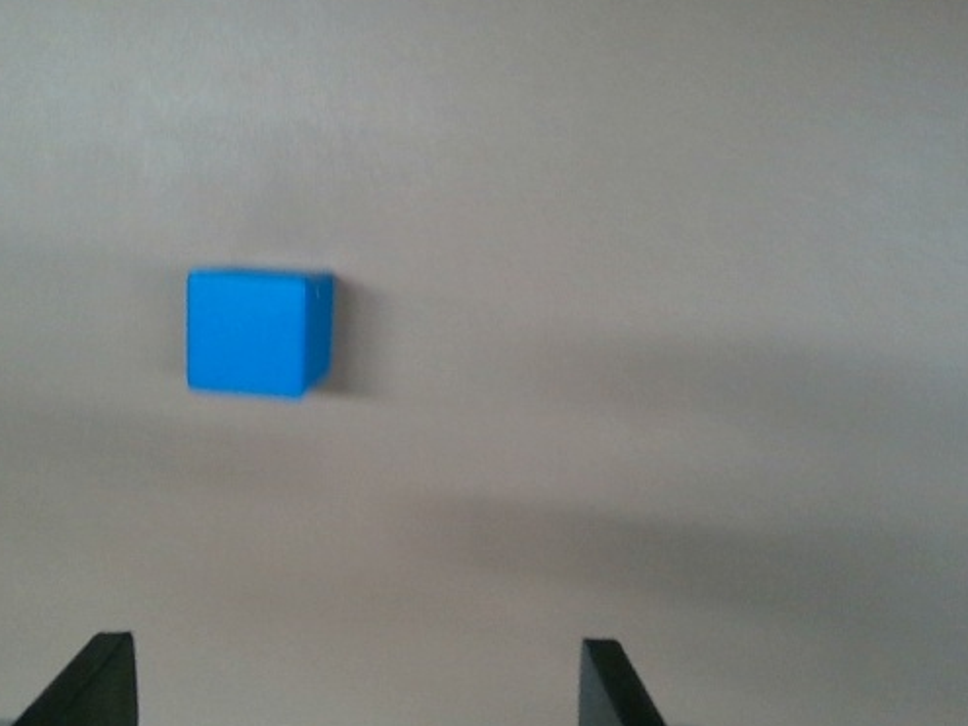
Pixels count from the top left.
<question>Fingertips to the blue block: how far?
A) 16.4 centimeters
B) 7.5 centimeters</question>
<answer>A) 16.4 centimeters</answer>
